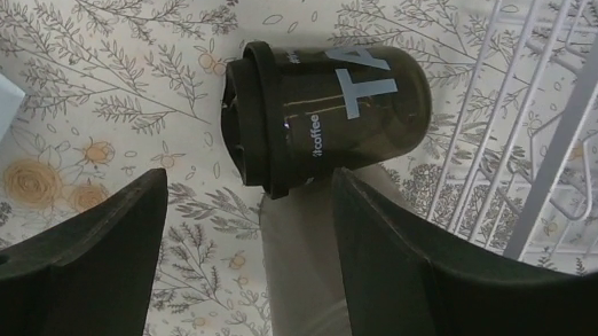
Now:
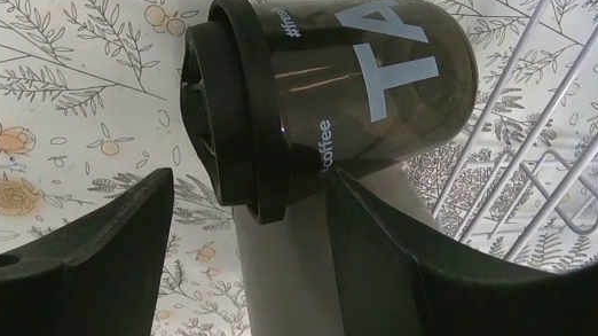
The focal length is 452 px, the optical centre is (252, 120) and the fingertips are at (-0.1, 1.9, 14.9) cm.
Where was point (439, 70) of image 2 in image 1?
[397, 88]
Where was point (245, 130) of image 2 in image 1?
[262, 130]
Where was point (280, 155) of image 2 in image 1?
[285, 146]
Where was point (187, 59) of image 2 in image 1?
[226, 86]
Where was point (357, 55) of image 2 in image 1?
[338, 76]
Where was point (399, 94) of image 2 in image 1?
[377, 111]
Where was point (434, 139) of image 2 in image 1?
[402, 144]
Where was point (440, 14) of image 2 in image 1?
[401, 53]
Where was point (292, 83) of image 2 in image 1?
[295, 97]
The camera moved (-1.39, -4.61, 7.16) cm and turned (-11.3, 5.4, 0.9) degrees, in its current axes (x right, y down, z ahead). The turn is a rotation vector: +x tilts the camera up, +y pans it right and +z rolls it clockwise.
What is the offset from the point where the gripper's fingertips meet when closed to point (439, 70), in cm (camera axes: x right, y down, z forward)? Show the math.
In image 1: (397, 88)
Lens distortion: small
Without the rotation = (397, 88) rotated by (11.3, -5.4, -0.9) degrees = (354, -4)
Disparity in x = 354 - 439 = -85 px
Pixels from centre = 354 - 252 = 102 px
Depth = (focal length × move right - pixels from centre × move ahead) / disparity = (452 × (-1.39) - 102 × 7.16) / (-85) = (-628.28 - 730.32) / (-85) = -1358.6 / (-85) = 16.0 cm
Right of the camera = (x - centre x) × depth / focal length = (439 - 252) × 16.0 / 452 = 6.6 cm
Down from the camera = (y - centre y) × depth / focal length = (70 - 120) × 16.0 / 452 = -1.8 cm
Offset = (right, down, depth) - fingertips = (6.6, -1.8, 16.0) - (-0.1, 1.9, 14.9) = (6.7, -3.7, 1.1) cm
Between the fingers? no
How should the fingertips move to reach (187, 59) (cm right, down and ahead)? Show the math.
In image 1: (226, 86)
Lens distortion: small
Without the rotation = (226, 86) rotated by (11.3, -5.4, -0.9) degrees = (180, -6)
Disparity in y = -6 - 59 = -65 px
Pixels from centre = -6 - 120 = -126 px
Depth = (focal length × move down - pixels from centre × move ahead) / disparity = (452 × (-4.61) - (-126) × 7.16) / (-65) = (-2083.72 - (-902.16)) / (-65) = -1181.56 / (-65) = 18.2 cm
Right of the camera = (x - centre x) × depth / focal length = (187 - 252) × 18.2 / 452 = -2.6 cm
Down from the camera = (y - centre y) × depth / focal length = (59 - 120) × 18.2 / 452 = -2.5 cm
Offset = (right, down, depth) - fingertips = (-2.6, -2.5, 18.2) - (-0.1, 1.9, 14.9) = (-2.5, -4.4, 3.3) cm
Between the fingers? no
